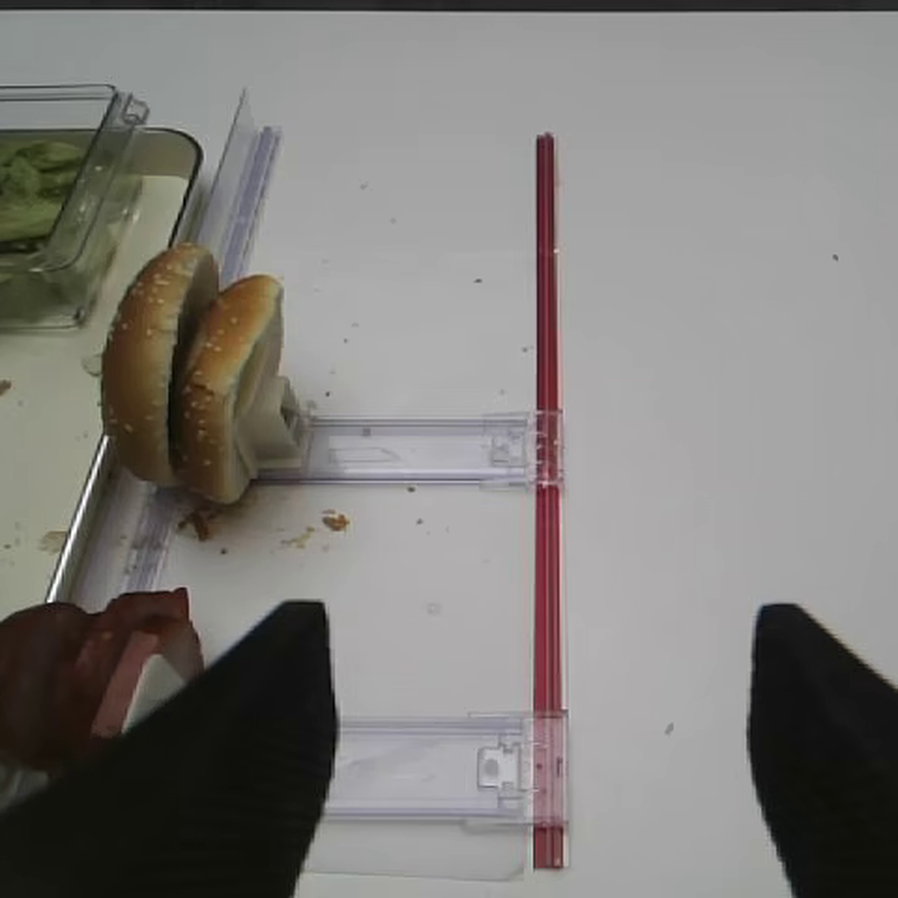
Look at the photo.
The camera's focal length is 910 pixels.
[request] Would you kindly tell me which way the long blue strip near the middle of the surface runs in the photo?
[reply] The long strip is red rather than blue, and it runs vertically in the photo.
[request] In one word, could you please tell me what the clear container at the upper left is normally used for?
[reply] Storage
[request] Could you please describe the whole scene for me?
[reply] The view looks down on a pale work surface with sesame-topped bun pieces standing at the left, near a clear container of green leafy food. Clear plastic strips and a long red strip form a divider frame, and crumbs are scattered around. Two dark gripper fingers reach in from the bottom corners, with some reddish items partly visible at the lower left.
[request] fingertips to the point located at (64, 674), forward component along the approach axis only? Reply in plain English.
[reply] Roughly 5.6 in ahead of the tips.
